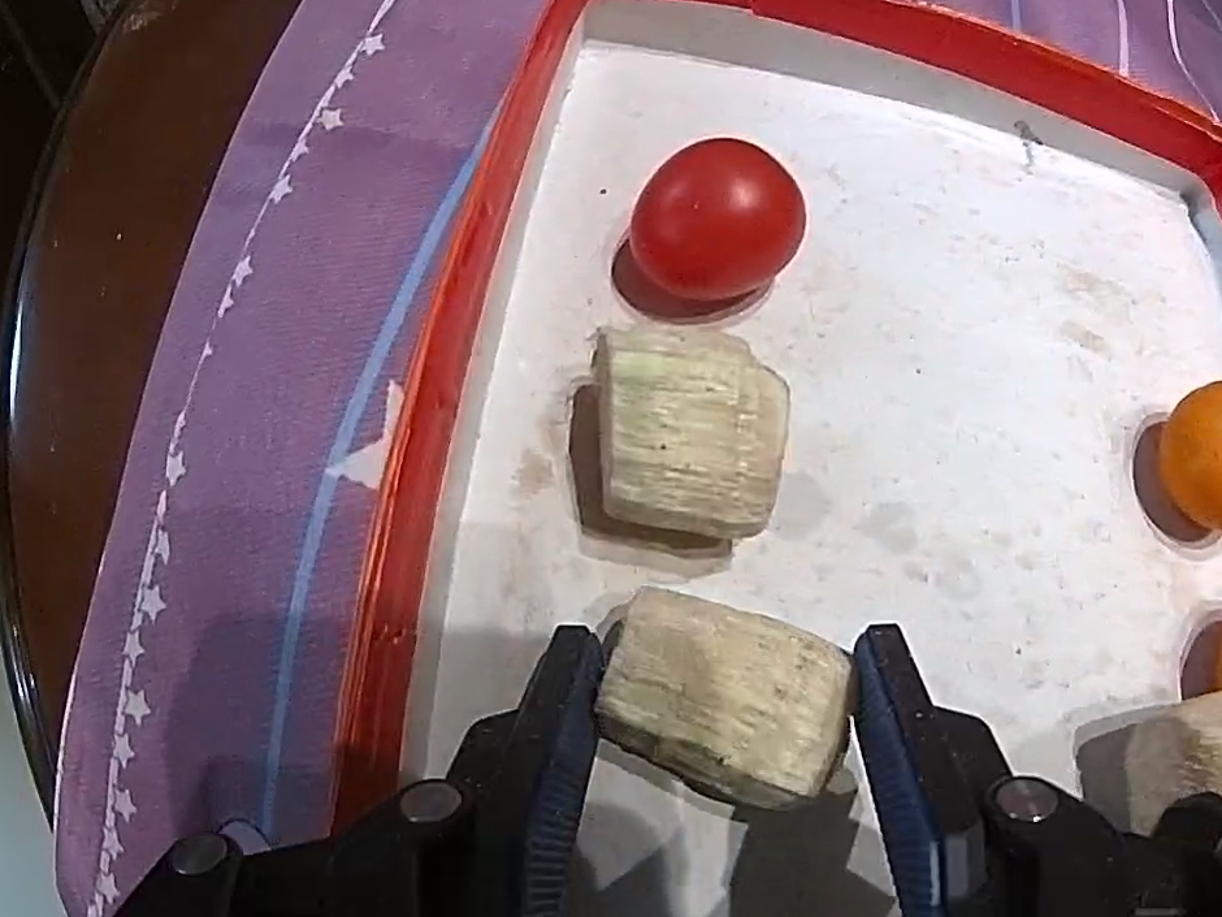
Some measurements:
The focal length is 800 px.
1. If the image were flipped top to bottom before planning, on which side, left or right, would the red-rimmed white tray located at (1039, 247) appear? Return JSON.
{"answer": "right"}
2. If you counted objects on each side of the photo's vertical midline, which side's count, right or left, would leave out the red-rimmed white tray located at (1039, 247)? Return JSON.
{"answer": "left"}
